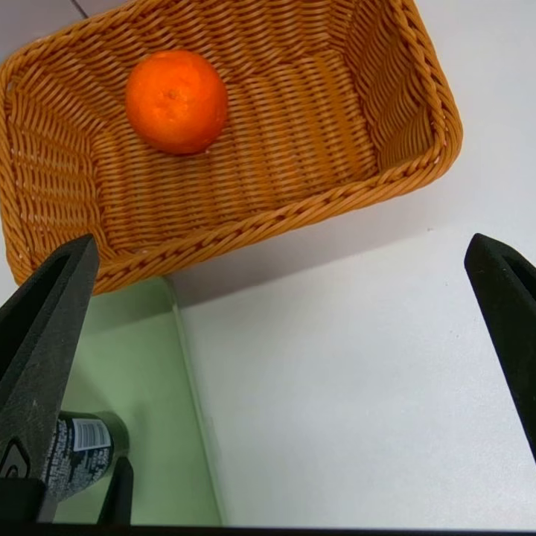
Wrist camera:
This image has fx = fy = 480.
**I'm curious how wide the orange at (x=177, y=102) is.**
The orange at (x=177, y=102): about 0.071 m.

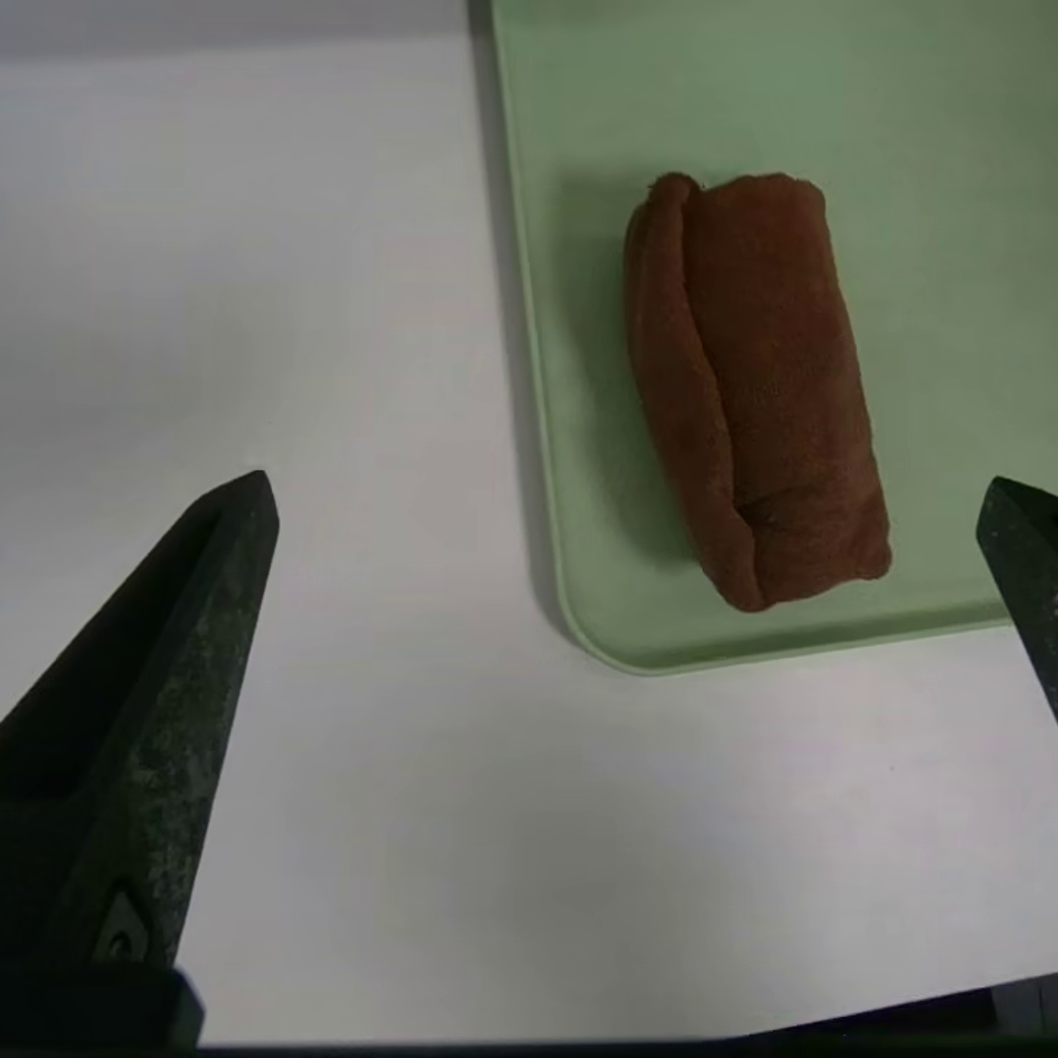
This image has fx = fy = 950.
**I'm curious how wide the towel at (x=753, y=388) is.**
The towel at (x=753, y=388): about 0.067 m.

